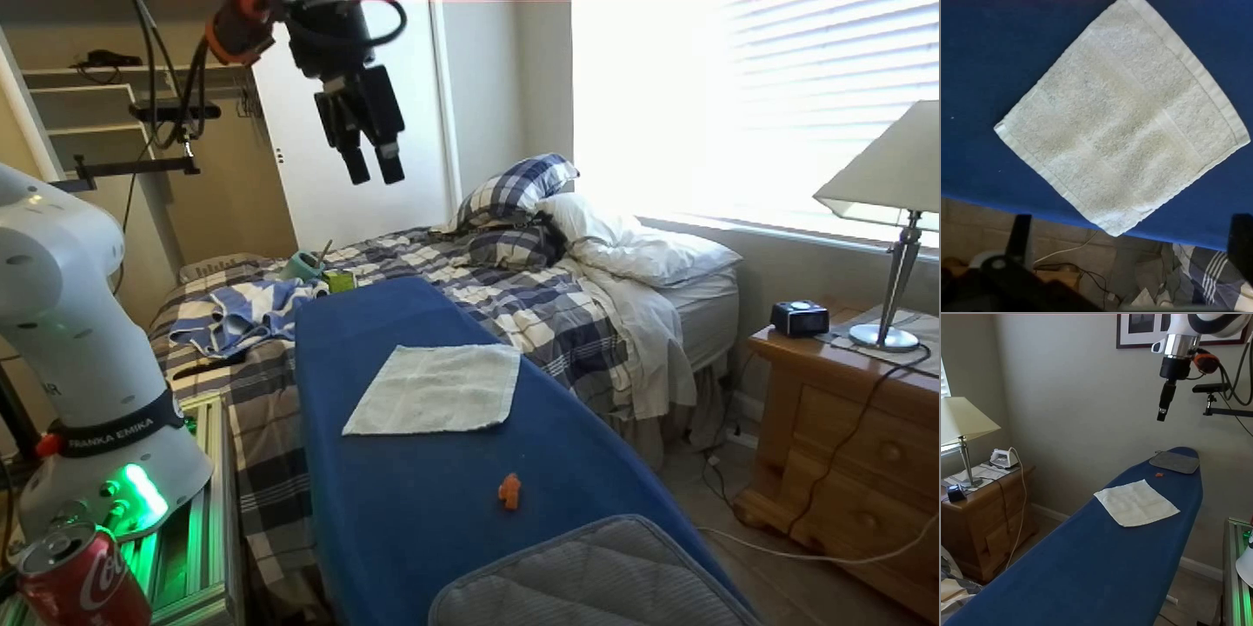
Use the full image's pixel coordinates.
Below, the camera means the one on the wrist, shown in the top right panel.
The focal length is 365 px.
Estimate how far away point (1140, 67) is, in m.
0.423
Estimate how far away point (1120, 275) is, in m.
1.616
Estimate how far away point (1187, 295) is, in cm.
106.1
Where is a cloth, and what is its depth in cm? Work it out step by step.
Location: (1123, 118)
Edge pixels: (1051, 185), (1197, 58)
Span in the image = sqrt((1197 - 1051)^2 + (185 - 58)^2) = 194 px
Real span: about 23.2 cm
Distance = focal length * real span / span in the image = 365 * 23.2 / 194 = 43.6 cm
